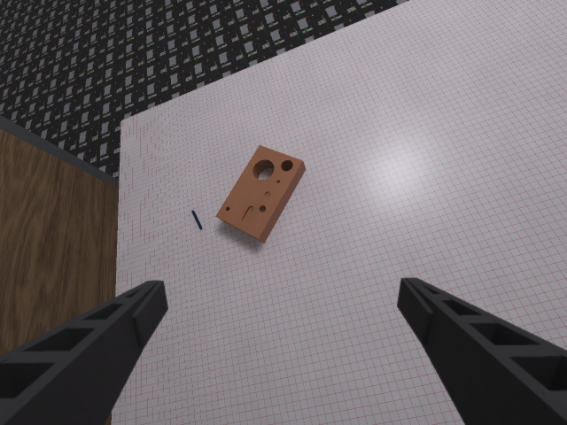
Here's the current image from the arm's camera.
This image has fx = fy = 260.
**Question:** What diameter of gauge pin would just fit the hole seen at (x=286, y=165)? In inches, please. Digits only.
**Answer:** 0.8

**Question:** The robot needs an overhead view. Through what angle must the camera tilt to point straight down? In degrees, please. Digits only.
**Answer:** 25

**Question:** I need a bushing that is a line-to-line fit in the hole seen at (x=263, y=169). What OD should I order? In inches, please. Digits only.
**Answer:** 1.4

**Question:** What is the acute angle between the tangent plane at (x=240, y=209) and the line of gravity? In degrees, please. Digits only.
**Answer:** 89

